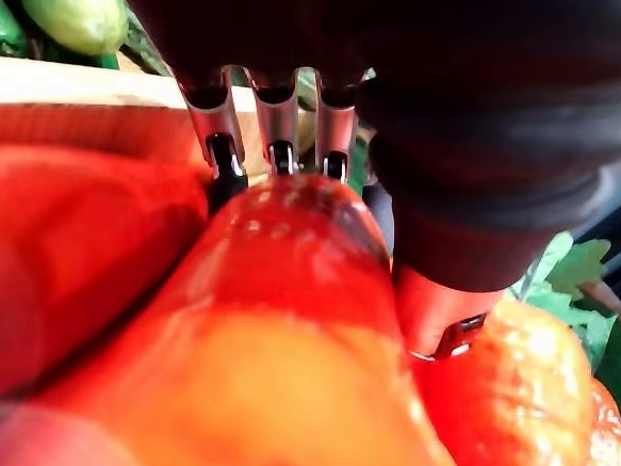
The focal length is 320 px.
Operator: From where this photo was taken, how far away is pixel (156, 218)? Round it. Spell it out.
Robot: Nine centimetres.
Operator: depth from camera for pixel (337, 448)
Round it. Spell it out.
Robot: Five centimetres.
Operator: Estimate the camera's range to pixel (64, 416). Round it. Spell it out.
Robot: Six centimetres.
Operator: Measured from the camera, is pixel (282, 93) farther than pixel (25, 272)?
Robot: Yes.
Operator: In this image, which is closer: pixel (174, 138) or pixel (12, 239)?
Robot: Pixel (12, 239).
Operator: Measure pixel (25, 272) to pixel (64, 416), straight line. Round it. Spell it out.
Robot: Three centimetres.
